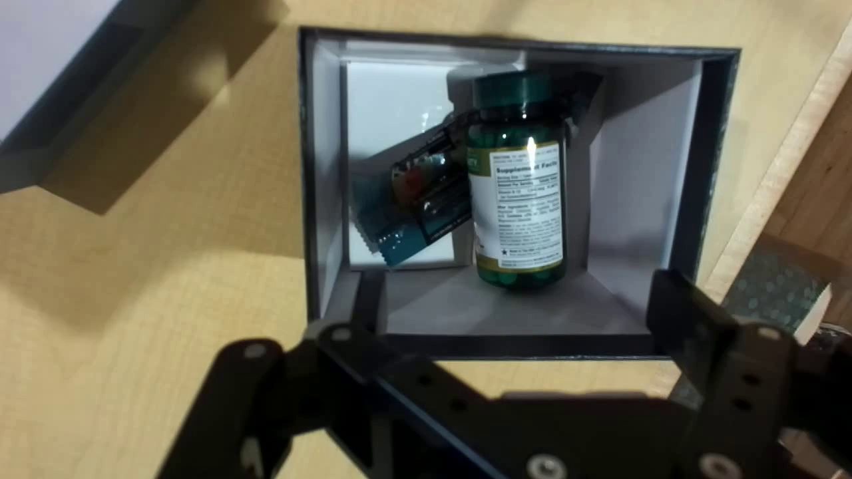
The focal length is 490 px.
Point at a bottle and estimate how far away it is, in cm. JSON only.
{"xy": [516, 148], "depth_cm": 23.9}
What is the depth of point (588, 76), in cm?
26.2
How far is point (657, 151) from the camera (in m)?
0.227
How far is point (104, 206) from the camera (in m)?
0.285
